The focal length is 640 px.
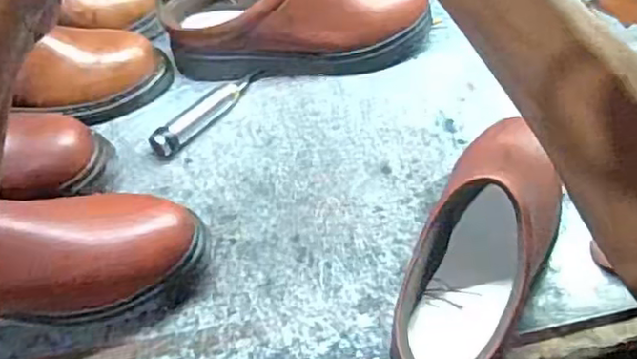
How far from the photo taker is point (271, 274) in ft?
1.899

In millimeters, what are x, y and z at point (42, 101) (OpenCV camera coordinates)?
(-256, -75, 648)

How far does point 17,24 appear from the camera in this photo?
0.239 m

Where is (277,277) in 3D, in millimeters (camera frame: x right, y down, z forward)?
(-33, 84, 576)

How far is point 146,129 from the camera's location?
2.296 feet

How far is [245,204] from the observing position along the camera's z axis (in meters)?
0.630

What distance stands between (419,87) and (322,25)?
0.432 feet

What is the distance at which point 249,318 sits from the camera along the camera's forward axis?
55.3cm

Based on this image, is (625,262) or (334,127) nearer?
(625,262)

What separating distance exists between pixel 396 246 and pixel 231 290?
0.487 feet

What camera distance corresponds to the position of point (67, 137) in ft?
2.004

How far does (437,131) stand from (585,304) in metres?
0.242

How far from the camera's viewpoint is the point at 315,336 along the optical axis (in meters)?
0.536

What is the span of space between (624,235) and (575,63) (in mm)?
87

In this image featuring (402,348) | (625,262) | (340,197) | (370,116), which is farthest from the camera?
(370,116)

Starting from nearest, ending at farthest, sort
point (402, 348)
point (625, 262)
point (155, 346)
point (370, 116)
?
point (625, 262), point (402, 348), point (155, 346), point (370, 116)

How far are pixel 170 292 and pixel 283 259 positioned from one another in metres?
0.097

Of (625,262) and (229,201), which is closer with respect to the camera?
(625,262)

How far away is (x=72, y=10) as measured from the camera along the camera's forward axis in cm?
72.3

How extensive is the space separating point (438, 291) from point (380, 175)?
0.167 metres

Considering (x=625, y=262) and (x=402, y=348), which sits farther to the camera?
(x=402, y=348)

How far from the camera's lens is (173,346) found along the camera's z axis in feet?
1.786

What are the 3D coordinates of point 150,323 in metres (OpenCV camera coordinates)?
(-0.134, 0.116, 0.558)
